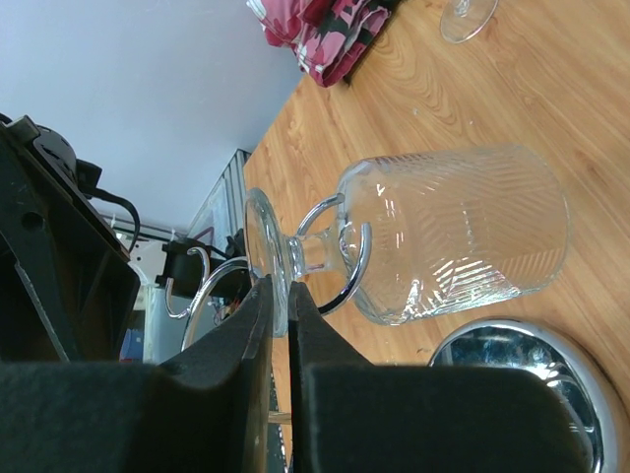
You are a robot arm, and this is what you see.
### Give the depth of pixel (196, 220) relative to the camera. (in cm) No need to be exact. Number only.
101

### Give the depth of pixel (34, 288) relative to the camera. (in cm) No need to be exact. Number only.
16

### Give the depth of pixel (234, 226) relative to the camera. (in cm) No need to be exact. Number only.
81

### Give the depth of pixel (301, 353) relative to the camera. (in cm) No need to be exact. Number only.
8

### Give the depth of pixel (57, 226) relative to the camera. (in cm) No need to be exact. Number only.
19

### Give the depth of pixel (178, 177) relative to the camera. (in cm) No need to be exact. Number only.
91

